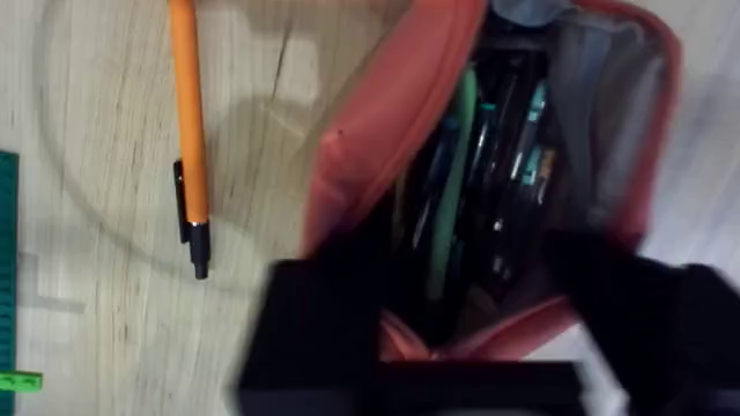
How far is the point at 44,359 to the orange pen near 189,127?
16.4 cm
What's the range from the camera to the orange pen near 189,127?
20.3 cm
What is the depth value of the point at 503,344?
19.4 cm
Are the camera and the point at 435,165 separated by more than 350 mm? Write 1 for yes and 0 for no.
0
